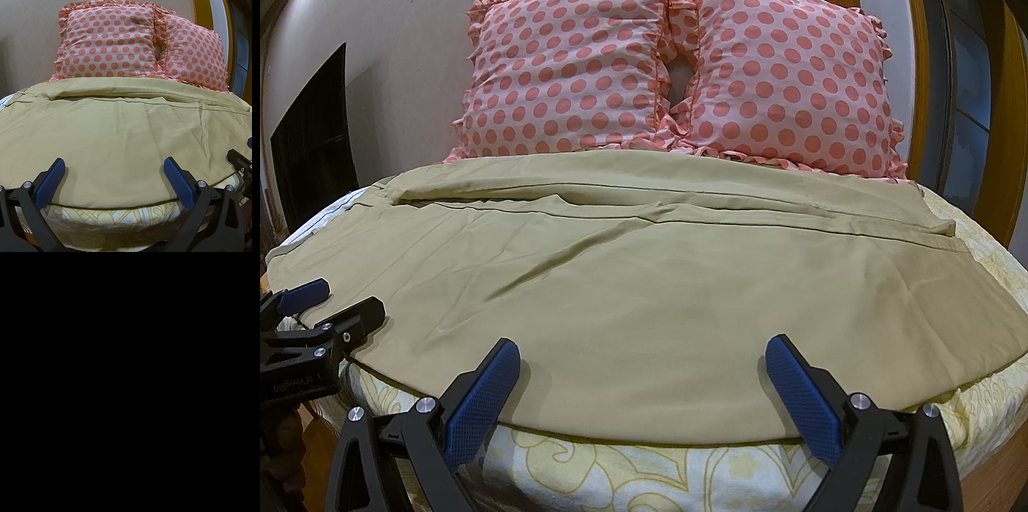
Quick one: depth of the spot at (200, 156) in centimeters? Reply in plain English.
=> Approximately 12.3 cm.
What's the camera depth reading for the pants at pixel (107, 140) in centimeters? Reply in plain English.
=> It's about 14.7 cm away.
Which one is more distant from the lens: the spot at (191, 141) or the spot at (73, 210)? Reply in plain English.
=> The spot at (191, 141) is deeper.
depth of the spot at (119, 181)
I need it in centimeters. Reply in plain English.
=> Close to 10.0 cm.
distance camera the spot at (76, 61)
I need it in centimeters. Reply in plain English.
=> Approximately 40.3 cm.
From the camera's viewpoint, is the spot at (33, 195) closer in than the spot at (69, 124)?
=> yes
Determine the distance from the pants at pixel (107, 140) to the spot at (33, 195). I need it in centimeters. Reply in plain English.
=> Close to 10.8 cm.
